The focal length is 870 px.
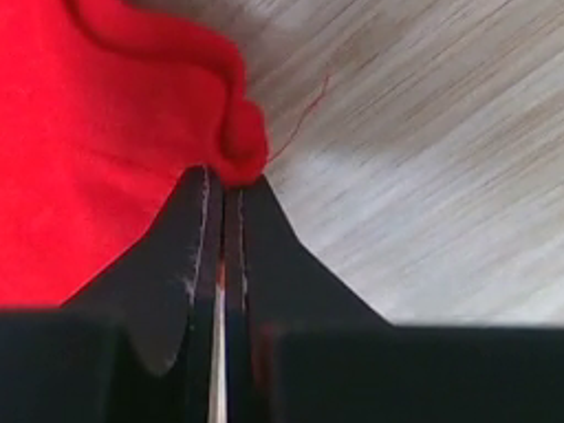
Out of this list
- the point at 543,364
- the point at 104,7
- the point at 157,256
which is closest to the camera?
the point at 543,364

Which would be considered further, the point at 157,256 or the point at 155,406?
the point at 157,256

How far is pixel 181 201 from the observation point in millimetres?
125

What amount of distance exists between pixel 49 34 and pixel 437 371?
140 millimetres

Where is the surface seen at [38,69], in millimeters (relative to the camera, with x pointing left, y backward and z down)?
(48, -166, -28)

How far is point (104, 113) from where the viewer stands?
165mm

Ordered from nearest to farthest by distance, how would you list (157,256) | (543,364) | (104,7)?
(543,364)
(157,256)
(104,7)

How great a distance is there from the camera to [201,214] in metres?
0.119

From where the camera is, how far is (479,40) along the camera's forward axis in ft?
0.452

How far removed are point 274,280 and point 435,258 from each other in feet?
0.238

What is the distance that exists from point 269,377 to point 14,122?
0.149 meters

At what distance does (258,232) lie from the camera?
112 mm

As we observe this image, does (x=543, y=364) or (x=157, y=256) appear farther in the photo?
(x=157, y=256)

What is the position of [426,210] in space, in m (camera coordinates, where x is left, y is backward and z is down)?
(-0.026, -0.158, -0.001)

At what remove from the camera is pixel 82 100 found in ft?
0.541

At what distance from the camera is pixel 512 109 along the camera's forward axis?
0.467ft

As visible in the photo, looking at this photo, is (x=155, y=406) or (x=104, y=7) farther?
(x=104, y=7)

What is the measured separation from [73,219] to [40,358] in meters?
0.153

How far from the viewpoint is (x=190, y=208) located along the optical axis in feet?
0.398

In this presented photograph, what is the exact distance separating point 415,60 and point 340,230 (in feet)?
0.125

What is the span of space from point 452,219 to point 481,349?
0.123 metres

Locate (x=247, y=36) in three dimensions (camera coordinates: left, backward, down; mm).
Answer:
(6, -150, -31)

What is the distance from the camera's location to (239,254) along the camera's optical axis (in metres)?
0.105
